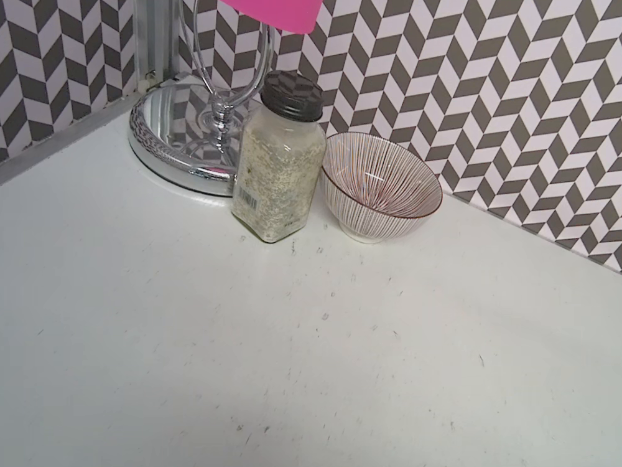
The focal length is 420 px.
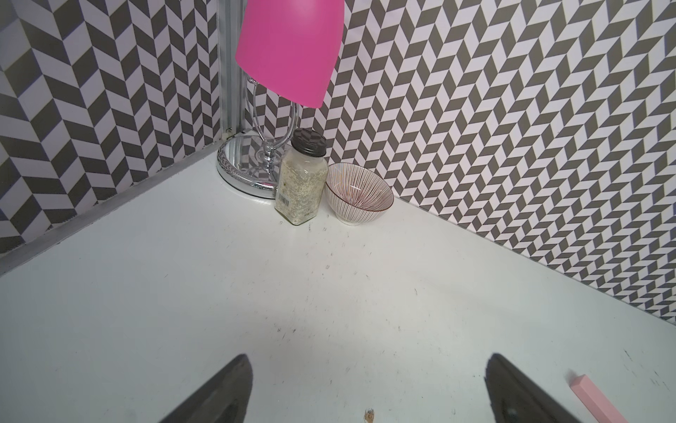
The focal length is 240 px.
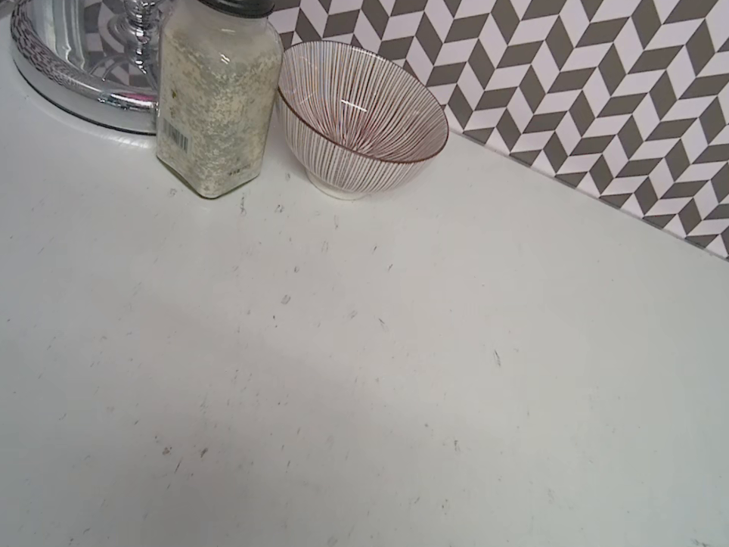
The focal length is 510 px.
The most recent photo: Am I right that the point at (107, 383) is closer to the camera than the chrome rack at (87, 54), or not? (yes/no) yes
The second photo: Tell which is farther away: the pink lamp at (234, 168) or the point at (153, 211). The pink lamp at (234, 168), I'd say.
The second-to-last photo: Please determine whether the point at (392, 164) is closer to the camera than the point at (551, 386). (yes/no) no
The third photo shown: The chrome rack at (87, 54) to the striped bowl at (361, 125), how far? They're about 182 mm apart.
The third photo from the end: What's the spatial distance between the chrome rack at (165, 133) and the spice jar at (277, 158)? I get 148 mm.
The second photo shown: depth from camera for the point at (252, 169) About 371 mm.
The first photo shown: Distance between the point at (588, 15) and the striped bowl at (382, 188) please It comes to 254 mm.
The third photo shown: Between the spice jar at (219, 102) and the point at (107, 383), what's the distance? Approximately 141 mm.
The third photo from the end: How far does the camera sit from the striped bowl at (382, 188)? The depth is 410 mm.
